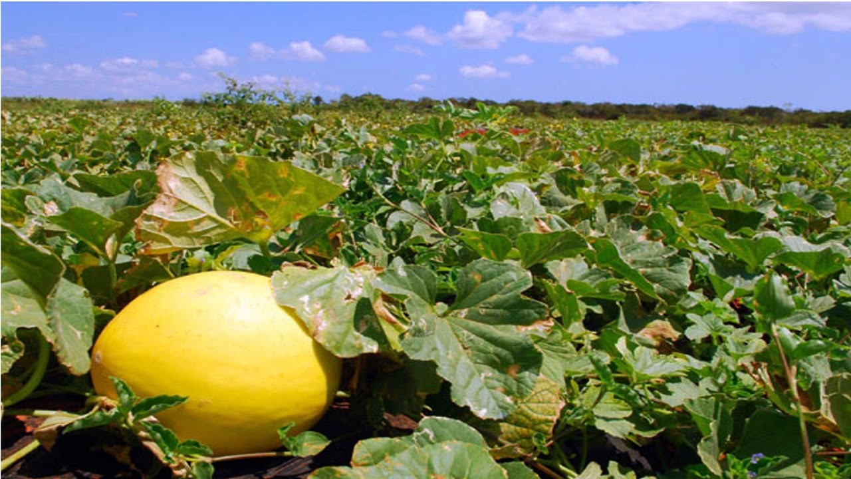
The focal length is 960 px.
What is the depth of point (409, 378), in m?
0.836
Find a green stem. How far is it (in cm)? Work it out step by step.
Position in the image: (251, 456)
Opposite edges: (209, 460), (292, 454)
Apparent size = sqrt((292 - 209)^2 + (460 - 454)^2) = 83 px
Actual size: about 6.8 cm
Distance from the camera = focal length * actual size / apparent size = 960 * 6.8 / 83 = 78.7 cm
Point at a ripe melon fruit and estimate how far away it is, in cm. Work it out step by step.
Position in the image: (219, 360)
Opposite edges: (106, 326), (333, 396)
Apparent size = sqrt((333 - 106)^2 + (396 - 326)^2) = 238 px
Actual size: about 19.5 cm
Distance from the camera = focal length * actual size / apparent size = 960 * 19.5 / 238 = 78.7 cm
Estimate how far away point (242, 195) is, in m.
0.869
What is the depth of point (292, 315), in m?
0.820
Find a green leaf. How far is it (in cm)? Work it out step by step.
Position in the image: (227, 199)
Opposite edges: (139, 218), (341, 187)
Apparent size = sqrt((341 - 139)^2 + (218 - 187)^2) = 204 px
Actual size: about 18.4 cm
Distance from the camera = focal length * actual size / apparent size = 960 * 18.4 / 204 = 86.6 cm
